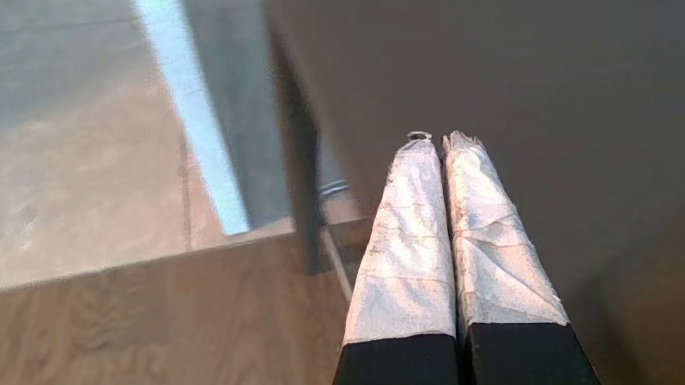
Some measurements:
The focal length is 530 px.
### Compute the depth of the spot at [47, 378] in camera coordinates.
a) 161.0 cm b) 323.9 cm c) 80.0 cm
c) 80.0 cm

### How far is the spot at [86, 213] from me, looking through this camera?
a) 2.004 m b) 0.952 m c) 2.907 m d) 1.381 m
b) 0.952 m

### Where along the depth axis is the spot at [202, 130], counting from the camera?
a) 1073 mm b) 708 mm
b) 708 mm

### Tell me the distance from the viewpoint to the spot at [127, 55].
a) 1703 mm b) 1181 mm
b) 1181 mm

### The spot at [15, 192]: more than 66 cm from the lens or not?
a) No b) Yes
b) Yes

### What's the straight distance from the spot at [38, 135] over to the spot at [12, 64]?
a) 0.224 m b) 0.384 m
a) 0.224 m

